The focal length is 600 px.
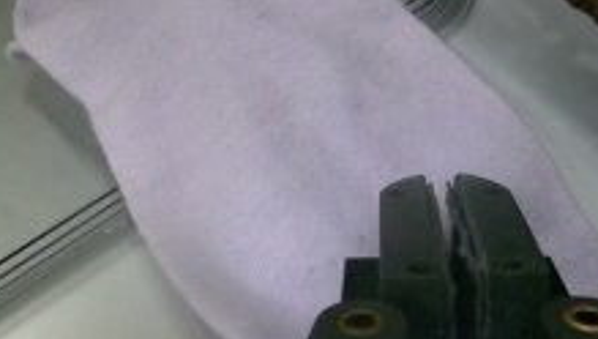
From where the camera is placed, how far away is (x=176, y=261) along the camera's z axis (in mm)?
106

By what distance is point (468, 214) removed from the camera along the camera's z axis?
8.4 centimetres

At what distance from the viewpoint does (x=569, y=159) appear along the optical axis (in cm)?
14.6

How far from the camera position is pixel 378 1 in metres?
0.145

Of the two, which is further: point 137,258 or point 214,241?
point 137,258

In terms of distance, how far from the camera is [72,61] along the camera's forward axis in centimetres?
14.7

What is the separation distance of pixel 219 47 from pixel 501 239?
0.264 ft

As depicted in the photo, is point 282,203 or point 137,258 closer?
point 282,203

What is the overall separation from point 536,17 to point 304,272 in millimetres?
122

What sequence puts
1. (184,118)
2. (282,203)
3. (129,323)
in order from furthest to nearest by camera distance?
(129,323), (184,118), (282,203)

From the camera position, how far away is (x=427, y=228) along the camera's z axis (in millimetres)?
81

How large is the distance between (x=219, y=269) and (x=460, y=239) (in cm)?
4.1

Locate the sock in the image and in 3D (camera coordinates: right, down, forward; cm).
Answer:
(290, 97), at (-0.1, -1.5, 12.3)

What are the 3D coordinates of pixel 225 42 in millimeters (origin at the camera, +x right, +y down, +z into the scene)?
(-15, -28, 134)

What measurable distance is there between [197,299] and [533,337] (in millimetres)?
57

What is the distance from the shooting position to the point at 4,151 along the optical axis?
0.623 feet

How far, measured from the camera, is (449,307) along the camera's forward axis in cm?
7.1

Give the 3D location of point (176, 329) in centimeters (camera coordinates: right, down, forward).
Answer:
(-2.9, 3.8, 14.6)
